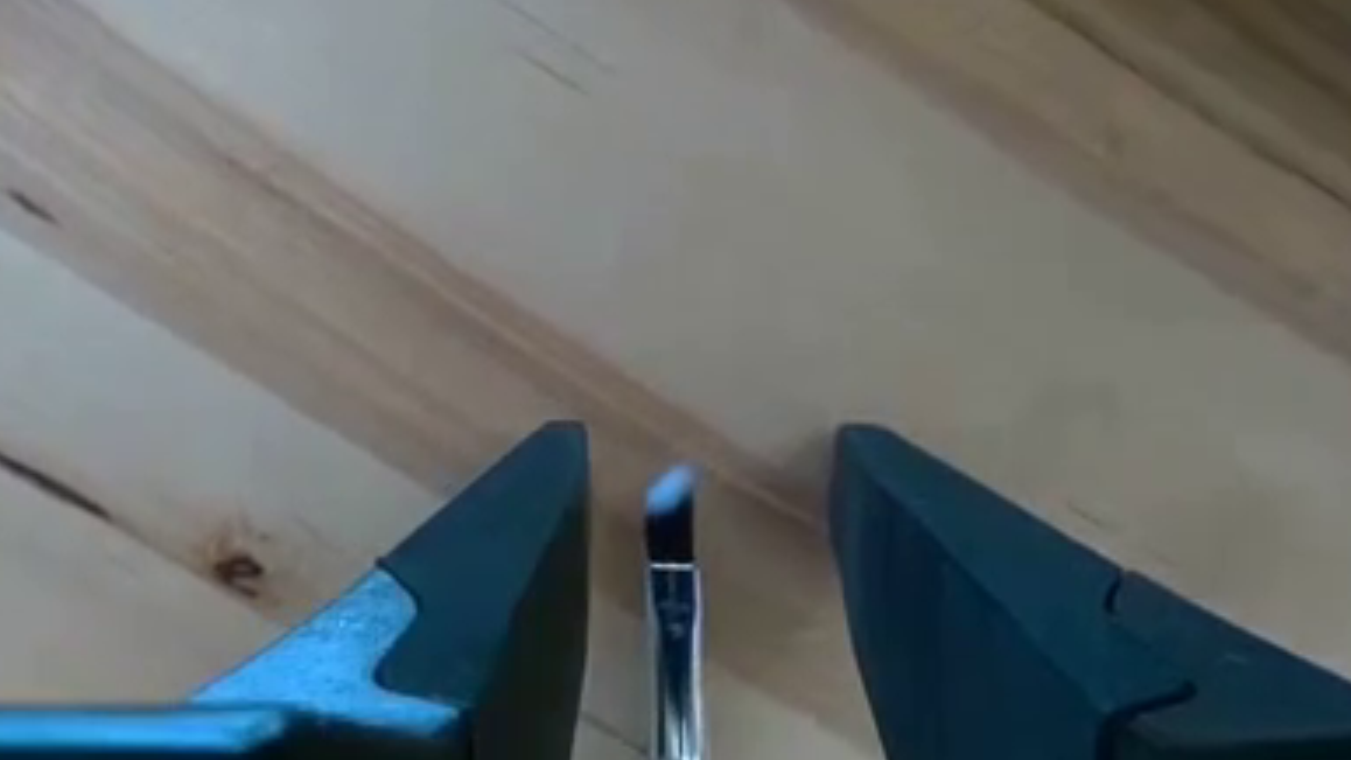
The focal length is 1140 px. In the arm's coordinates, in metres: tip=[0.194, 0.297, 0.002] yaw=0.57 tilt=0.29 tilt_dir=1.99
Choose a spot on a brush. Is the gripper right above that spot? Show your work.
Brush: at (670, 509)
Where the gripper would land: (733, 487)
Offset right in the picture ≈ -0.007 m
Offset up in the picture ≈ -0.002 m
Picture right, in the arm's axes = (cos(yaw), sin(yaw)) = (cos(0.57), sin(0.57)) = (0.842, 0.540)
Picture up, in the arm's axes = (-sin(yaw), cos(yaw)) = (-0.540, 0.842)
Move = offset right * picture right + offset up * picture up = -0.007 * (0.842, 0.540) + (-0.002) * (-0.540, 0.842) = (-0.005, -0.005) m
Target = tip + move = (0.194, 0.297) + (-0.005, -0.005) = (0.189, 0.292) m
Distance to move = sqrt((-0.005)^2 + (-0.005)^2) = 0.007 m
Lined up (within 0.02 m)? 0.007 < 0.02, so yes
